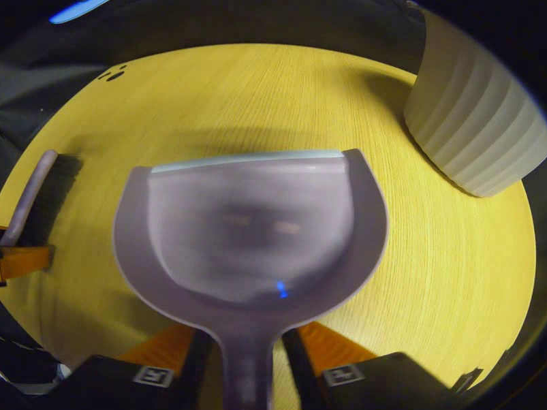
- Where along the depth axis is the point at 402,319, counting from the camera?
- It's about 112 mm away.
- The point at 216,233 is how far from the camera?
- The point at 216,233 sits about 125 mm away.
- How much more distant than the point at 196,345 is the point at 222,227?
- It's 50 mm deeper.
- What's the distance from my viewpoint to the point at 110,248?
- That's 129 mm.
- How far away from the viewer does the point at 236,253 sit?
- Close to 121 mm.
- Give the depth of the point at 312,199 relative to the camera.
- The point at 312,199 sits about 133 mm away.
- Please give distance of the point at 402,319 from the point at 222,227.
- roughly 143 mm
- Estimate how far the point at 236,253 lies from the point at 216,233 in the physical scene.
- It comes to 18 mm.
